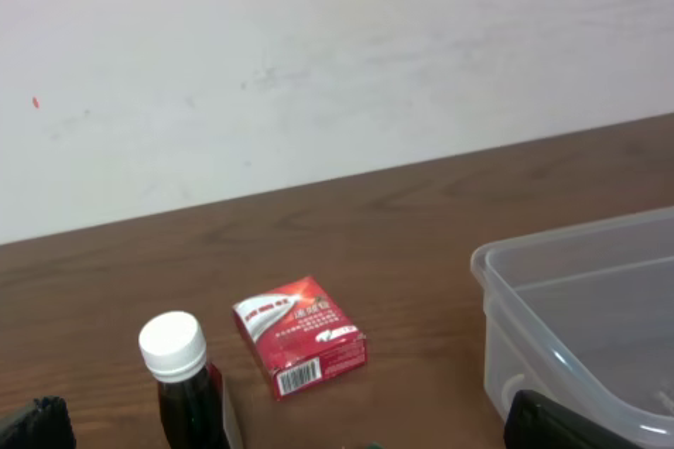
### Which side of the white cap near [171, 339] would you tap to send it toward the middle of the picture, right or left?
Left.

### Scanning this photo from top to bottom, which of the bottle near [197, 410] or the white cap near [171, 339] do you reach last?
The bottle.

